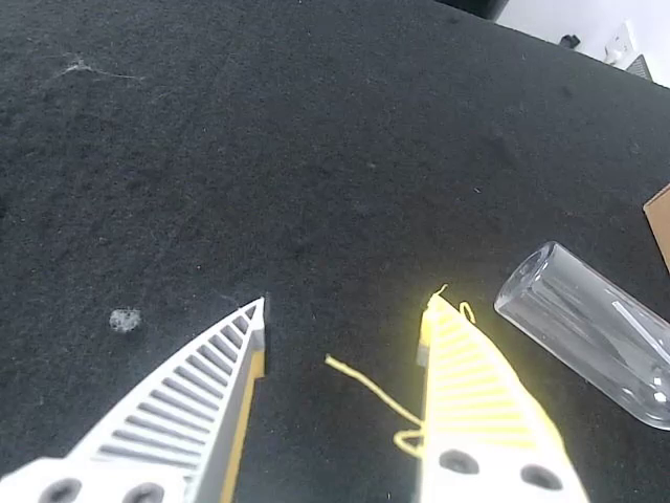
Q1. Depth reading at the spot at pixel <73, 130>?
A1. approx. 23.5cm

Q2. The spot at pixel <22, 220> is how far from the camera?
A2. approx. 20.3cm

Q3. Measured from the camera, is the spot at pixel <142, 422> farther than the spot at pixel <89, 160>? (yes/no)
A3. no

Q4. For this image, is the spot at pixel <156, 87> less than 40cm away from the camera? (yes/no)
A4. yes

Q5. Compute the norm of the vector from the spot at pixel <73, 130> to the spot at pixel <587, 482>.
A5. approx. 28.3cm

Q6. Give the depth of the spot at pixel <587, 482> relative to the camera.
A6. approx. 19.9cm

